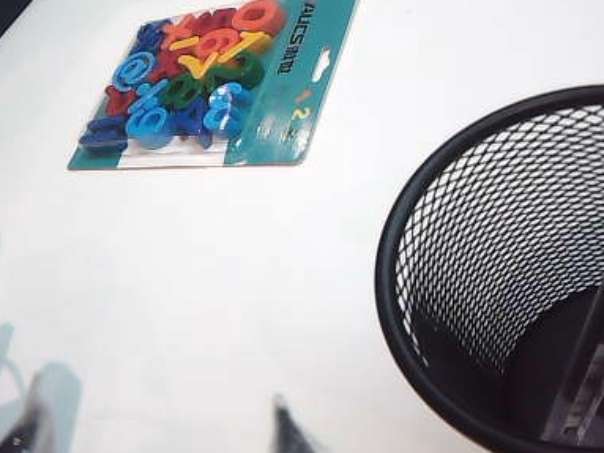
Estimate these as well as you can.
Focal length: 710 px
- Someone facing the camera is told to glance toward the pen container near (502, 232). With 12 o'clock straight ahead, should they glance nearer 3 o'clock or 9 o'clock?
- 9 o'clock
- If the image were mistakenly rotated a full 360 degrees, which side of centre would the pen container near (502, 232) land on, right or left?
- Right
